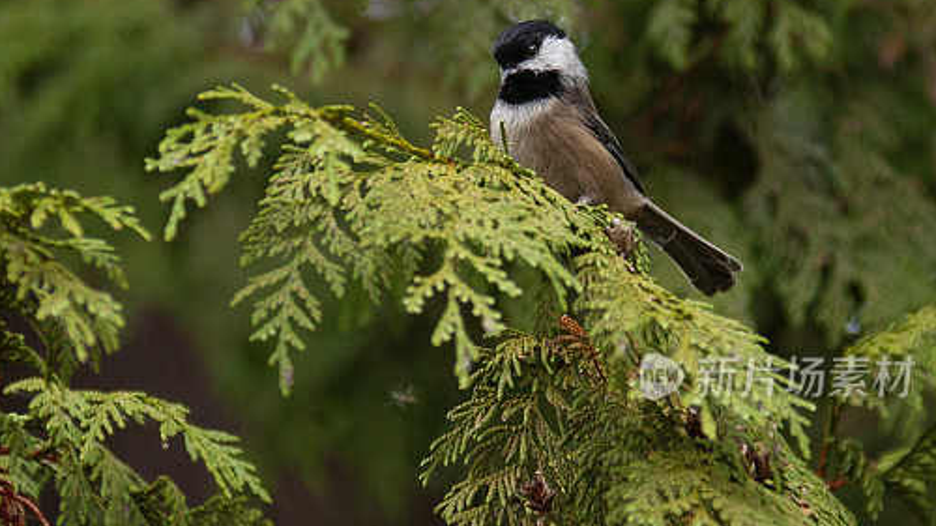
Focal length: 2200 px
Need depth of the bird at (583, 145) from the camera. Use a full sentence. The distance between the lens and the bird at (583, 145) is 83.7 centimeters.
